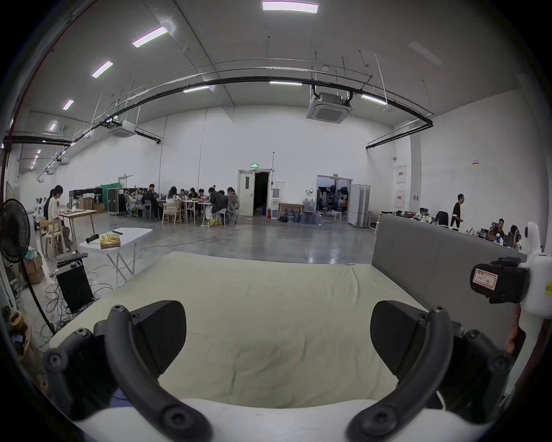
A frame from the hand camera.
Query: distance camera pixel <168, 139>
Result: Around 6.47 m.
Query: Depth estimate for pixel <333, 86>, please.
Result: Around 2.62 m.
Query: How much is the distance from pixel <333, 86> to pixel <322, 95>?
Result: Around 0.38 m.
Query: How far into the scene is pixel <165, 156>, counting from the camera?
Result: Around 6.61 m.
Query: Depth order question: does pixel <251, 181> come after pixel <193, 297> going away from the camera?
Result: Yes.
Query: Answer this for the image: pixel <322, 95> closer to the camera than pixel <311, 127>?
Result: Yes.
